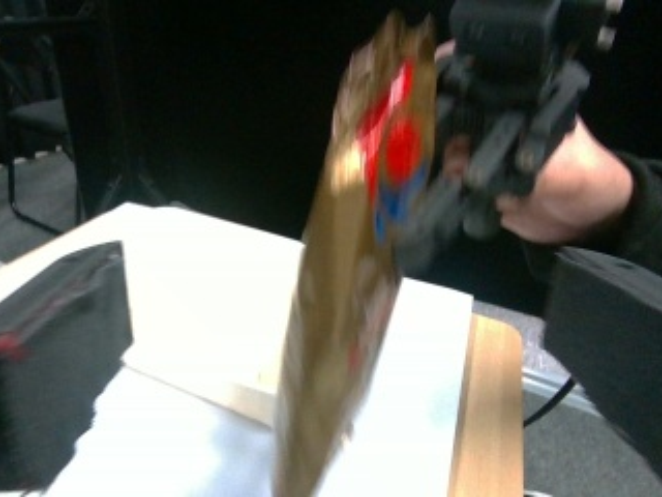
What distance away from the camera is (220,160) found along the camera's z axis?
129.9 centimetres

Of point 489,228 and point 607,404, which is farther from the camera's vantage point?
point 489,228

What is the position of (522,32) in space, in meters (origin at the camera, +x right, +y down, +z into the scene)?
(0.086, -0.098, 0.209)

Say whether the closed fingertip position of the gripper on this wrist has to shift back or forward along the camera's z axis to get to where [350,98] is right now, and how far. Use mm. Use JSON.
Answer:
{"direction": "forward", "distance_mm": 35}

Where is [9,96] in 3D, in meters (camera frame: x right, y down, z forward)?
(-1.536, -0.728, 2.016)

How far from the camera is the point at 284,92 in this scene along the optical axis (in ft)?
3.57

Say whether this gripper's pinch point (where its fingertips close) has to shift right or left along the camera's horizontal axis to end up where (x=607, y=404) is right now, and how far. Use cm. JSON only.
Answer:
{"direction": "right", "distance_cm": 4.7}

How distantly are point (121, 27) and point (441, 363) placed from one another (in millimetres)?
1263

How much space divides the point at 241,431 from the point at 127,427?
88 millimetres

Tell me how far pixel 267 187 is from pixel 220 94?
0.917 feet

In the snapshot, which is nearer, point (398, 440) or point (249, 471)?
point (249, 471)

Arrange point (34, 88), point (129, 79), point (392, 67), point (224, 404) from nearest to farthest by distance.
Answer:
point (392, 67)
point (224, 404)
point (129, 79)
point (34, 88)

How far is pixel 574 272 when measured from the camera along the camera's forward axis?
0.09 meters

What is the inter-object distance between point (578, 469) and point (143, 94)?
157.1cm

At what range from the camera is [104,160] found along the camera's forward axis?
1.44 m

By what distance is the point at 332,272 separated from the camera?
14.7cm

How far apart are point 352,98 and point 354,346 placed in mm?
86

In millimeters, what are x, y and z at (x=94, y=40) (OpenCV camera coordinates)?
(-681, -599, 1234)

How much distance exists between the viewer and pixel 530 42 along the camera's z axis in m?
0.21

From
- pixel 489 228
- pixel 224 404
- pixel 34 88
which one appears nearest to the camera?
pixel 489 228

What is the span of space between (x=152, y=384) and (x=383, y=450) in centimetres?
19.9

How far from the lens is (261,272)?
0.44 metres

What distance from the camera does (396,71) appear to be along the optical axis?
0.494ft

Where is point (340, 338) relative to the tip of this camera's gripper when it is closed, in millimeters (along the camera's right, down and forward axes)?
(2, 23, 38)

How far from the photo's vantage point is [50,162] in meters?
2.25

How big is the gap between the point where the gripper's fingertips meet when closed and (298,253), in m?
0.32
